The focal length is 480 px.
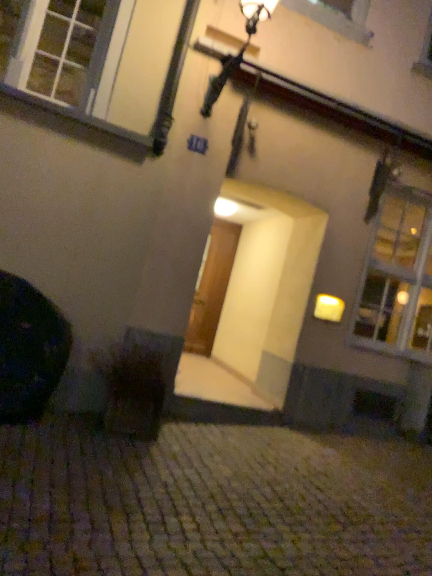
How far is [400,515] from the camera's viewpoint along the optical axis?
3.69 m

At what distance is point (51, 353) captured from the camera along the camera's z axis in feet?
14.3

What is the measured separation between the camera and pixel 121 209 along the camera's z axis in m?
4.93

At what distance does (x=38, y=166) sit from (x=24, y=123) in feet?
1.34

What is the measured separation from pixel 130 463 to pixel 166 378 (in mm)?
1003

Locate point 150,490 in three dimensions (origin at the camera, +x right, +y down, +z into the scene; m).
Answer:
(-0.45, 1.44, 3.34)

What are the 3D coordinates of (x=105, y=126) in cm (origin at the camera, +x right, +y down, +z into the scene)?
(-109, -156, 484)

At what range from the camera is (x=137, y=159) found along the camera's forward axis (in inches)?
195

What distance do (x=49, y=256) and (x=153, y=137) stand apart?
1584 millimetres

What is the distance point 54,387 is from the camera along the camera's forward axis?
4.47 meters

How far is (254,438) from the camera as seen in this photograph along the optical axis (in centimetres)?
470

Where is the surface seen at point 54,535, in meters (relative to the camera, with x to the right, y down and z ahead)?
(-0.88, 1.38, 2.63)

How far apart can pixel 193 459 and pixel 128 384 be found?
3.17 feet

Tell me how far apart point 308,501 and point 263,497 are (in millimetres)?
350

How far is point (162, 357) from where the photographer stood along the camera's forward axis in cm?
457

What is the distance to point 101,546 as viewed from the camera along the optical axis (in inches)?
100.0

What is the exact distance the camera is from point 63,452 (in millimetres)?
3734
